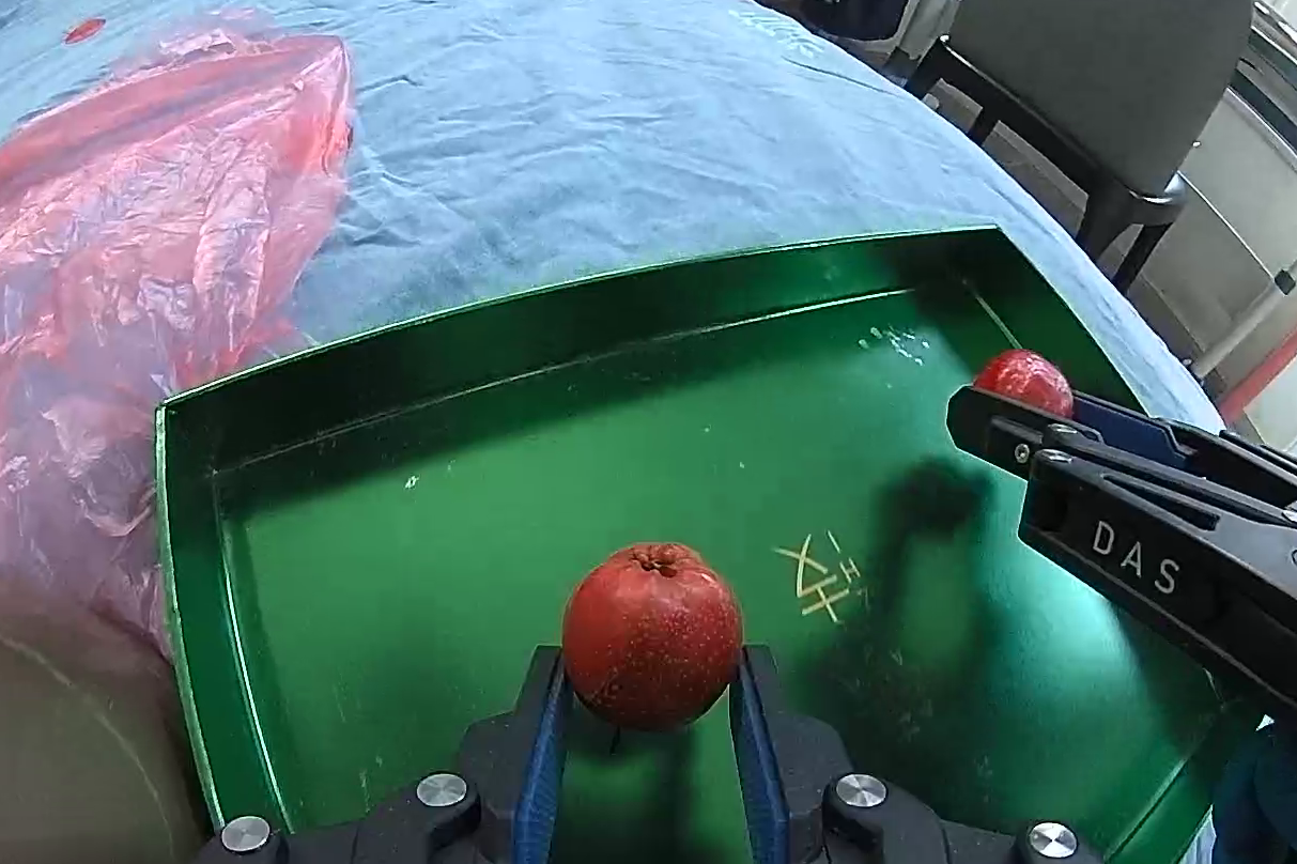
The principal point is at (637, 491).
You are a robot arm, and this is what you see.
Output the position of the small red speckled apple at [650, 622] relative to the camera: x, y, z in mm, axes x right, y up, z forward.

(1, -20, 101)

